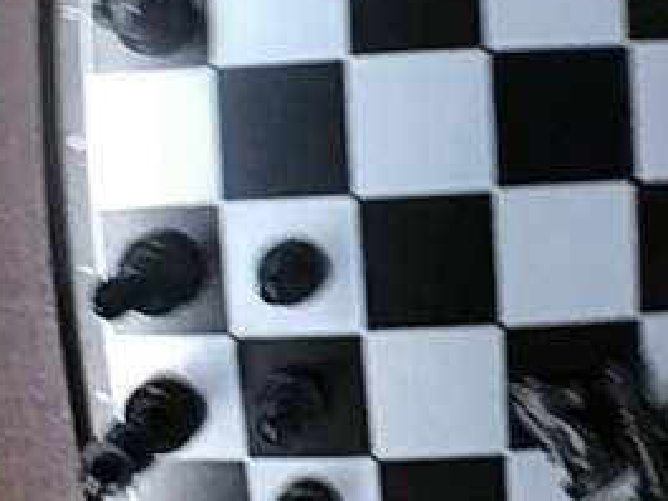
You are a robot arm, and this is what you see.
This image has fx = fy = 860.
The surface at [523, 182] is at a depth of 19 cm.
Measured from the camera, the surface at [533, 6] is 18 cm away.
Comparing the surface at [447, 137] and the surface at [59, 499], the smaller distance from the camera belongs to the surface at [447, 137].
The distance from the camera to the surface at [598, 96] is 18 cm.
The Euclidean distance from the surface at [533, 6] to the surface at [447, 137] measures 4 cm.
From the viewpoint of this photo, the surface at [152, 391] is 20 cm away.
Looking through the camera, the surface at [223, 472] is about 21 cm away.
